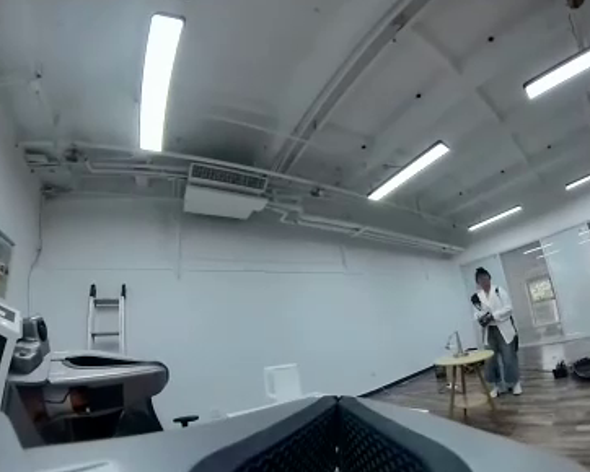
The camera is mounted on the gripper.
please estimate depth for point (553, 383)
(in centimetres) 146.4 cm.
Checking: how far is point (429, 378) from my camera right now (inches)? 124.4 in.
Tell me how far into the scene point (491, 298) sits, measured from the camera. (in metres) 2.147 m.
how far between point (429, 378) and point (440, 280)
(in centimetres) 234.0 cm.
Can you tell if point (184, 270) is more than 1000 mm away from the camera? Yes.
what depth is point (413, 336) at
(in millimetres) 3784 mm.
